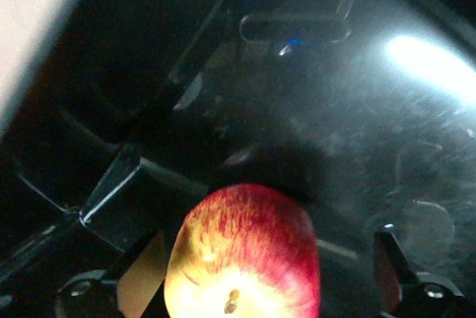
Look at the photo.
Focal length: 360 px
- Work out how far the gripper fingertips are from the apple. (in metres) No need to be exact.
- 0.04 meters
